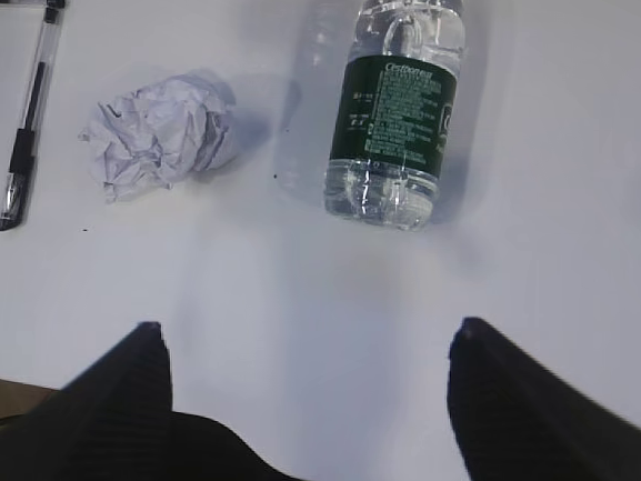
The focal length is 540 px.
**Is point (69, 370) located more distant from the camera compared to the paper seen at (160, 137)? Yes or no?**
Yes

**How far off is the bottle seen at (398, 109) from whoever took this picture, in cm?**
Somewhere near 26.6 centimeters.

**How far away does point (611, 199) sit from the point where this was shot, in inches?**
Somewhere near 12.0 inches.

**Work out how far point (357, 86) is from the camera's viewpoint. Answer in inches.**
10.9 inches, roughly.

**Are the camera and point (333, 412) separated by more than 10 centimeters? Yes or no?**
Yes

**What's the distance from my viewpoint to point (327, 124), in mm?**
Point (327, 124) sits about 331 millimeters away.

